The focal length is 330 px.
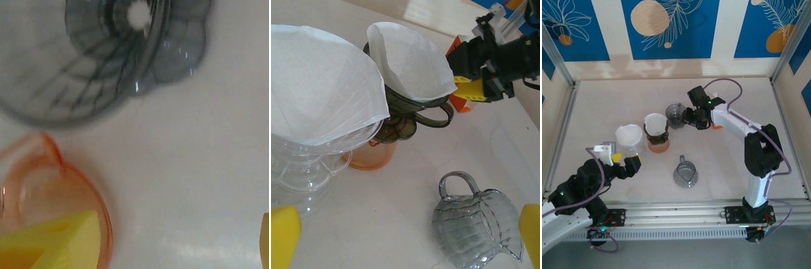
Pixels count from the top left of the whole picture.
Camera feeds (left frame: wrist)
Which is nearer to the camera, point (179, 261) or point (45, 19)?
point (45, 19)

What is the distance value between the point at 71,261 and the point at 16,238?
0.044 feet

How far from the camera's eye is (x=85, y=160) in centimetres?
23.6

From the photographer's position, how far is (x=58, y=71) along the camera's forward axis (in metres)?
0.160

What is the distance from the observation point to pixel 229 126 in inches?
7.13

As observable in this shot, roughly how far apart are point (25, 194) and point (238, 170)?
16.1 cm

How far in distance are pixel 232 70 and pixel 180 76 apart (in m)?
0.030

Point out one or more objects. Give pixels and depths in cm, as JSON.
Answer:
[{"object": "smoky grey dripper", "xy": [64, 8], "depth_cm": 16.9}]

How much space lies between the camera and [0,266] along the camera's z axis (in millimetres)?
76

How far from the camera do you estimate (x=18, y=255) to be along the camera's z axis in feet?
0.254

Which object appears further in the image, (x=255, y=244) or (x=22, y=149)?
(x=22, y=149)

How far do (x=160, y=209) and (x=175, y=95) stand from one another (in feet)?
0.246

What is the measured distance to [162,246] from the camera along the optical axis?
8.72 inches

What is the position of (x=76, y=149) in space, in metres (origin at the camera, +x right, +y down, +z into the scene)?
(-0.040, 0.010, 0.238)

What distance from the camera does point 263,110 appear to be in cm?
17.0

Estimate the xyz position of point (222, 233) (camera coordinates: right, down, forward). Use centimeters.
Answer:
(5.3, 5.9, 19.9)

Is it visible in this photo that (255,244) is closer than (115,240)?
Yes

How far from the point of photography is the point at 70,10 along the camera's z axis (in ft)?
0.559
